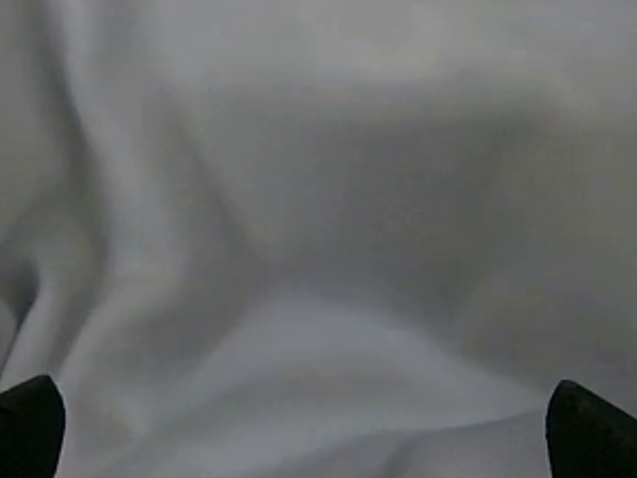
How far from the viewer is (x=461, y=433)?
183 mm

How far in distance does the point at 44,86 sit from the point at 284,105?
4.2cm

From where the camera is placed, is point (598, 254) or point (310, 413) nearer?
point (598, 254)

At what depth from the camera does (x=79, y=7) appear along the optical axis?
150 mm

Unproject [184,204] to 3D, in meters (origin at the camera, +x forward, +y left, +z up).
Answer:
(0.166, 0.026, 0.007)

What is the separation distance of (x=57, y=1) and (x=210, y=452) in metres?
0.095

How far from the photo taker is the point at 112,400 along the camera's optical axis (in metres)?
0.172

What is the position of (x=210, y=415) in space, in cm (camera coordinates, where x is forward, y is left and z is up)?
(18.1, 2.3, -3.8)

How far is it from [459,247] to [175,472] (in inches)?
3.03

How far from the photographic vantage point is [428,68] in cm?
14.9

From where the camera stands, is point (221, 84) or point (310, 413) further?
point (310, 413)

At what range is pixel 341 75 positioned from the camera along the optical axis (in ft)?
0.500

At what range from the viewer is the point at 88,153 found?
0.159 meters

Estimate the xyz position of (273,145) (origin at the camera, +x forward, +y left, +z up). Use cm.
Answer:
(16.0, 0.8, 1.7)

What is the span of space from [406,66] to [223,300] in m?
0.060

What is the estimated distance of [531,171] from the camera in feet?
0.487

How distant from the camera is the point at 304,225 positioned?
0.166 m

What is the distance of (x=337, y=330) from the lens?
0.582 ft

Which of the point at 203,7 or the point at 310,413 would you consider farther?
the point at 310,413

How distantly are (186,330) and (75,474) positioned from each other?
0.123 ft

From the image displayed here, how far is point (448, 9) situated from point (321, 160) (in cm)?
3.5
